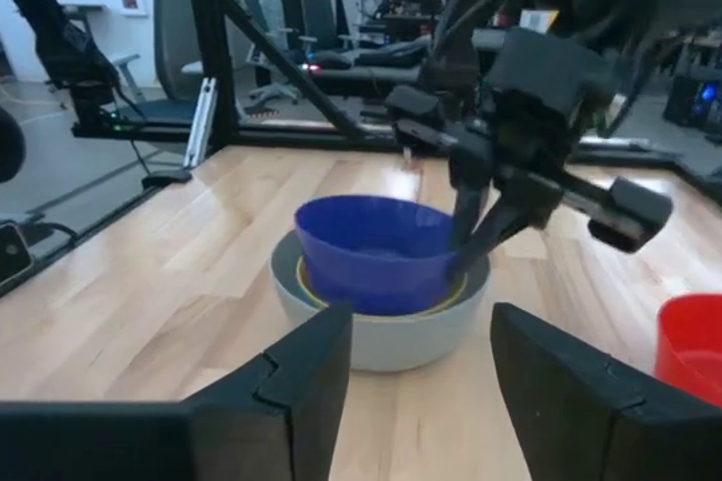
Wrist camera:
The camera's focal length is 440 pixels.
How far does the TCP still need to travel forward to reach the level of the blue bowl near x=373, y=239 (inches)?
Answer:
approximately 9.5 in
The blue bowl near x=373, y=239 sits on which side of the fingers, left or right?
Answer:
left
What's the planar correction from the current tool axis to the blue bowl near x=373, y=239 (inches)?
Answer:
0.9 in to the left / 2.7 in down
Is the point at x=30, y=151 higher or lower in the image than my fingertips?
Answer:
higher
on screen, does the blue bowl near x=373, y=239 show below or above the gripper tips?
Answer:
above
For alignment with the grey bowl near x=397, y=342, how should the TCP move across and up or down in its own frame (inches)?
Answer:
0.2 in to the left / 3.9 in down
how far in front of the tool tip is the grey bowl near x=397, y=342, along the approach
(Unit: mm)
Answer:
approximately 139 mm
